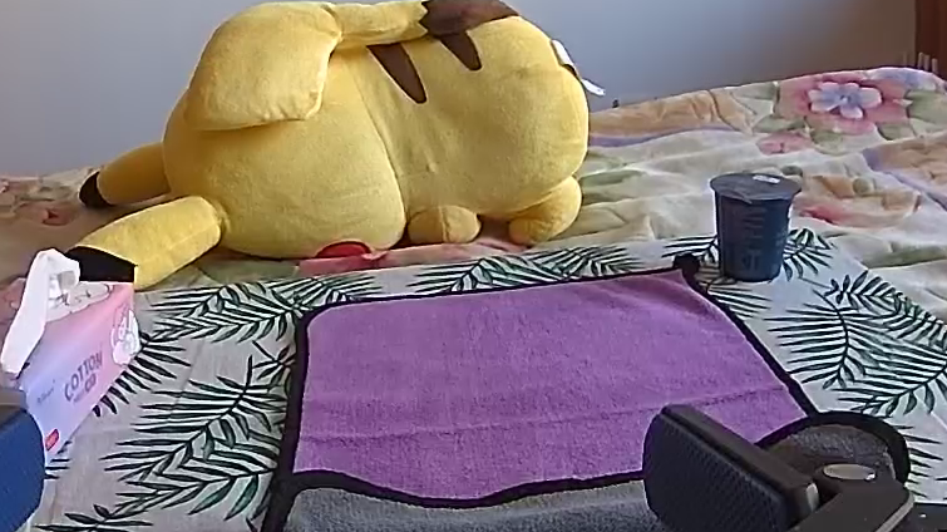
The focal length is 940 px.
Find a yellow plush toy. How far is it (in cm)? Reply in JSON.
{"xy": [324, 124], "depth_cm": 78.7}
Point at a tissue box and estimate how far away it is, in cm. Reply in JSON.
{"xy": [79, 356], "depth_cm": 51.6}
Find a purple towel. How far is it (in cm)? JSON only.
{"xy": [469, 395], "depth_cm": 51.4}
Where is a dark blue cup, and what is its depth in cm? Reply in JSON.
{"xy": [755, 203], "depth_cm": 61.7}
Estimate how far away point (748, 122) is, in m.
1.06
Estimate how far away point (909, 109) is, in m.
1.01
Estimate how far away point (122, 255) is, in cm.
71.6
